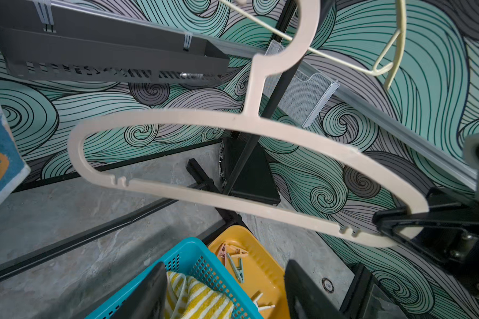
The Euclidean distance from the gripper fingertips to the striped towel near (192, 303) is 11 inches.
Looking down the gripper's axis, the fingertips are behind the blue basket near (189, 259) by 9 inches.
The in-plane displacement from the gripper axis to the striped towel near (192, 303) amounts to 2 inches to the left and 10 inches down.
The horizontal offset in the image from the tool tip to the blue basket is 3 inches to the left.
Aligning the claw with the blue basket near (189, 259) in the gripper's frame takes 3 inches to the left and 12 inches down.
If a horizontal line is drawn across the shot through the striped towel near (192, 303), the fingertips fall above it.
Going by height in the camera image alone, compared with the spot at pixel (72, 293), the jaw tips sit higher.
